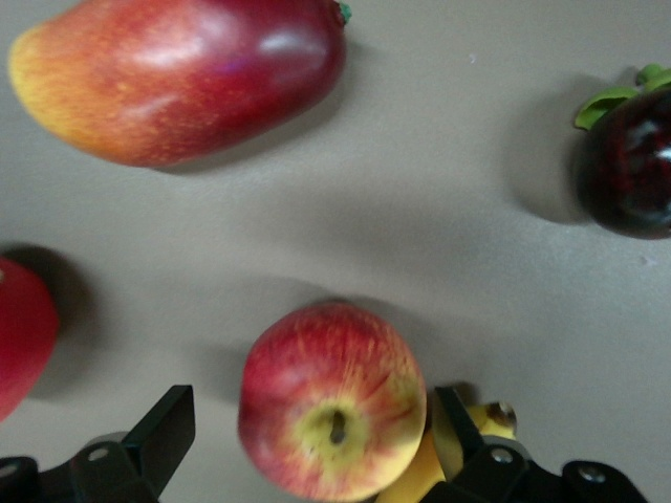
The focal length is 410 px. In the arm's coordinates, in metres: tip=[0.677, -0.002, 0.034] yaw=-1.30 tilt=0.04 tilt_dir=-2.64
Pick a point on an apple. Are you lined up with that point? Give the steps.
Apple: at (330, 405)
Spot straight below the gripper: (313, 409)
Offset right in the image ≈ 0.008 m
Offset up in the image ≈ 0.014 m
Image right, in the arm's axes = (cos(yaw), sin(yaw)) = (cos(-1.30), sin(-1.30)) = (0.267, -0.964)
Image up, in the arm's axes = (-sin(yaw), cos(yaw)) = (0.964, 0.267)
Move = offset right × image right + offset up × image up = 0.008 × (0.267, -0.964) + 0.014 × (0.964, 0.267) = (0.016, -0.004) m
New position = tip + move = (0.677, -0.002) + (0.016, -0.004) = (0.693, -0.006) m
Length of the move = √(0.016² + (-0.004)²) = 0.016 m
Lined up (within 0.02 m)? 0.016 < 0.02, so yes
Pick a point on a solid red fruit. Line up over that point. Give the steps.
Solid red fruit: at (21, 335)
Spot straight below the gripper: (313, 409)
Offset right in the image ≈ -0.112 m
Offset up in the image ≈ 0.034 m
Image right, in the arm's axes = (cos(yaw), sin(yaw)) = (cos(-1.30), sin(-1.30)) = (0.267, -0.964)
Image up, in the arm's axes = (-sin(yaw), cos(yaw)) = (0.964, 0.267)
Move = offset right × image right + offset up × image up = -0.112 × (0.267, -0.964) + 0.034 × (0.964, 0.267) = (0.003, 0.117) m
New position = tip + move = (0.677, -0.002) + (0.003, 0.117) = (0.680, 0.115) m
Length of the move = √(0.003² + 0.117²) = 0.117 m
Lined up to begin with (within 0.02 m)? 0.117 ≥ 0.02, so no
